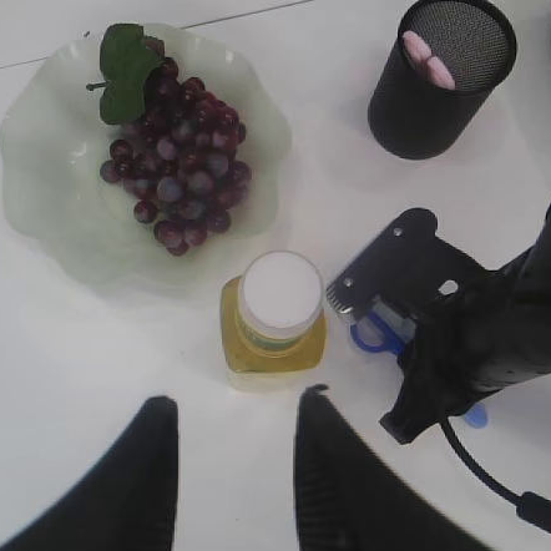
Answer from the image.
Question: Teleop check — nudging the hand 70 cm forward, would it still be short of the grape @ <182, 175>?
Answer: Nope.

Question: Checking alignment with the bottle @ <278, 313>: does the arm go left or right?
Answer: Right.

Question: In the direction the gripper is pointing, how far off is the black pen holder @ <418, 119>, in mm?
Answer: ~375 mm.

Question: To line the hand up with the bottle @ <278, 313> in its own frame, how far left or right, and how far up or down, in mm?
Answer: 21 mm to the right / 42 mm down.

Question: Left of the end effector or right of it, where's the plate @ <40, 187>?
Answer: Left.

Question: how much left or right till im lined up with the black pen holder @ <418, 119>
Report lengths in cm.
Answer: 14.0 cm to the right.

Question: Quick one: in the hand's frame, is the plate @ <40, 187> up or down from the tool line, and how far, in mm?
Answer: 33 mm down.

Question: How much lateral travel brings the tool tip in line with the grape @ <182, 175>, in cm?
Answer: 3.5 cm to the left.

